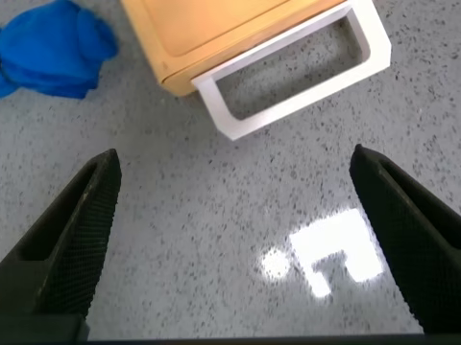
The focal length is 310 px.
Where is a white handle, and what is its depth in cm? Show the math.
Pixel: (374, 65)
Endpoints: (209, 112), (383, 25)
Size in the image = sqrt((383 - 209)**2 + (112 - 25)**2) = 195 px
Physical size ~ 14.6 cm
Distance = focal length * physical size / size in the image = 310 * 14.6 / 195 = 23.2 cm
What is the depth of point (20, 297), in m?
0.06
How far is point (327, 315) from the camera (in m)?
0.29
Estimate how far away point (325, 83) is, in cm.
24.0
